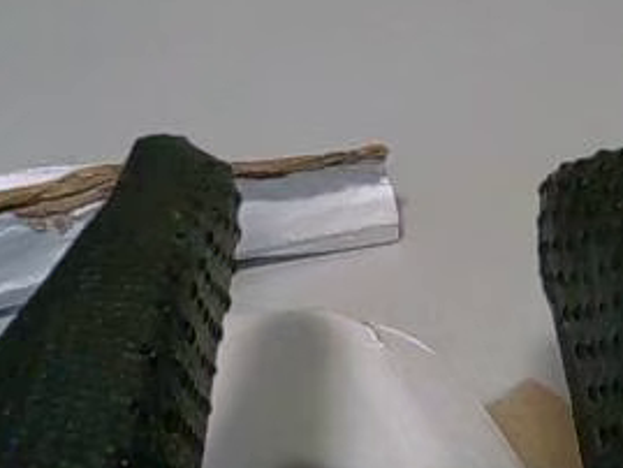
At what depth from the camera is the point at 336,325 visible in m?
0.16

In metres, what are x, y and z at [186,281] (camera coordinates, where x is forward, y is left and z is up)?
(0.078, 0.010, -0.004)

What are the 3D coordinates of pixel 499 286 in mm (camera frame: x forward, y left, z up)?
(167, -33, -9)

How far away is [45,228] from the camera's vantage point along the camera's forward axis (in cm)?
17.7

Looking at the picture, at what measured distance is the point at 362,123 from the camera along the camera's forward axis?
20.7 cm

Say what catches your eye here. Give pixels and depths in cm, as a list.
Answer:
- torn cardboard strip (38, 228): 17.7 cm

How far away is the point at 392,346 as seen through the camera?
15.8cm

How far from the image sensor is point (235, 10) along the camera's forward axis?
25.0cm

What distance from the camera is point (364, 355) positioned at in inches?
6.16

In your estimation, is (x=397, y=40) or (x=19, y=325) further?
(x=397, y=40)

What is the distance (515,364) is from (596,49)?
102 mm

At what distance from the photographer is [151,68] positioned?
23.1 cm

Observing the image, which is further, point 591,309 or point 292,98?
point 292,98

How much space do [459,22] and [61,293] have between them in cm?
18.3

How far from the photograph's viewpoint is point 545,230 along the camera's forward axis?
112 mm

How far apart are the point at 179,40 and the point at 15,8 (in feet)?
0.19

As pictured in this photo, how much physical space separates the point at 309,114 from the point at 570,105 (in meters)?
0.06
